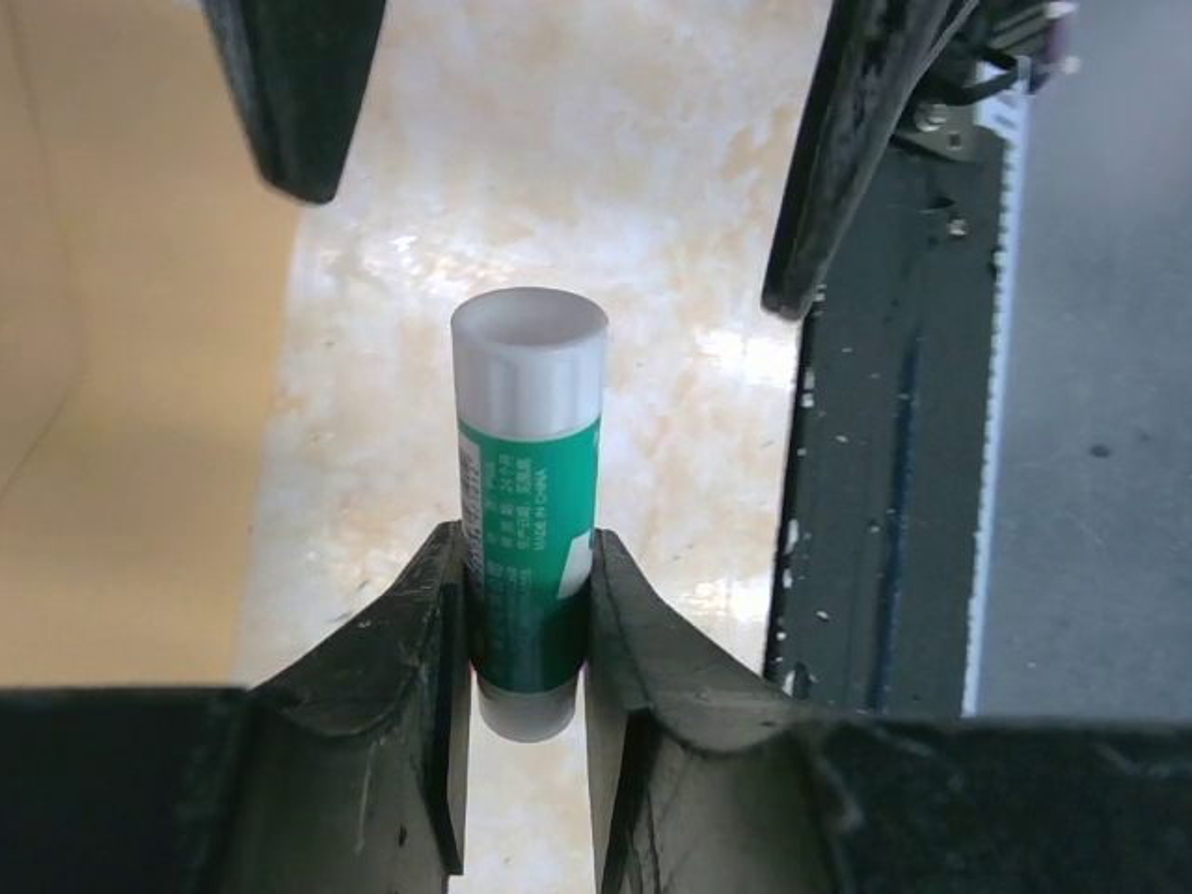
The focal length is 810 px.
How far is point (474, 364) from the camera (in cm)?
9.7
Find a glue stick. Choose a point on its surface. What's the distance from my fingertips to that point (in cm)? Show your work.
Where the fingertips would meet: at (527, 552), depth ≈ 14.9 cm
Glue stick: at (528, 330), depth ≈ 9.7 cm
Ahead = object depth − fingertip depth = 9.7 − 14.9 = -5.2 cm
Right of the fingertips ≈ 0.0 cm
Down from the fingertips ≈ -3.3 cm
Distance = √(ahead² + right² + down²) = √((-5.2)² + 0.0² + (-3.3)²) = 6.2 cm
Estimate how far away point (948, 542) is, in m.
0.377
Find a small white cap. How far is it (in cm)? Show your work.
Position in the image: (528, 717)
Opposite edges: (481, 711), (575, 709)
Size in the image = √((575 − 481)² + (711 − 709)²) = 94 px
Physical size ≈ 1.5 cm
Distance from the camera = focal length × physical size ÷ size in the image = 810 × 1.5 ÷ 94 = 12.9 cm
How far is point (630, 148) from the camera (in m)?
0.310
